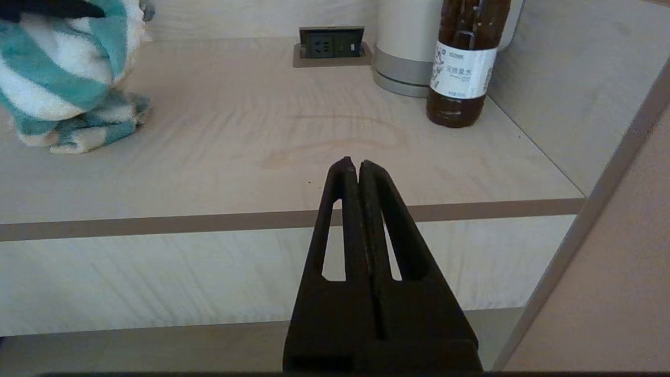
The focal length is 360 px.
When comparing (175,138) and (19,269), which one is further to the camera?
(175,138)

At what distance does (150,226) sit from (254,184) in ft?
0.310

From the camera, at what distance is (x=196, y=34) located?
67.5 cm

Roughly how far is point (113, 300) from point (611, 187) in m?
0.470

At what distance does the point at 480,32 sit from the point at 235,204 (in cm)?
27.8

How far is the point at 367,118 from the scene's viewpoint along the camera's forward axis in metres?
0.425

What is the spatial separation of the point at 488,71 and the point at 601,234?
7.31 inches

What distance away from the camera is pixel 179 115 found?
43.9 centimetres

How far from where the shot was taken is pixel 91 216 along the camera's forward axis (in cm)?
29.8

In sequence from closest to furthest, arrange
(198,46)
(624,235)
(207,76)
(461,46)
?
(624,235) < (461,46) < (207,76) < (198,46)

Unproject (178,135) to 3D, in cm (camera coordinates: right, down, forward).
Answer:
(-17.8, -6.0, 40.1)

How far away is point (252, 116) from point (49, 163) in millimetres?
217

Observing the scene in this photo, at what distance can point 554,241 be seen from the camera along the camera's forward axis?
0.339 meters

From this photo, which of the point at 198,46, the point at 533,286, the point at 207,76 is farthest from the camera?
the point at 198,46

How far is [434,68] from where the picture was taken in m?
0.383

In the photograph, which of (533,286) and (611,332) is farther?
(533,286)

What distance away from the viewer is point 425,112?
43.5cm

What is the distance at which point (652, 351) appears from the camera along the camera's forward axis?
277 millimetres

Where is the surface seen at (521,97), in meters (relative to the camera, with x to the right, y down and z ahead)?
(0.209, -0.101, 0.394)

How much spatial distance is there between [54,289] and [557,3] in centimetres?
54.5

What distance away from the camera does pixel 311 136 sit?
15.55 inches

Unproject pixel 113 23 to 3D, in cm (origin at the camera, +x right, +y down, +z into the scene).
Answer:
(-20.5, -15.2, 32.3)

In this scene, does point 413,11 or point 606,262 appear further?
point 413,11
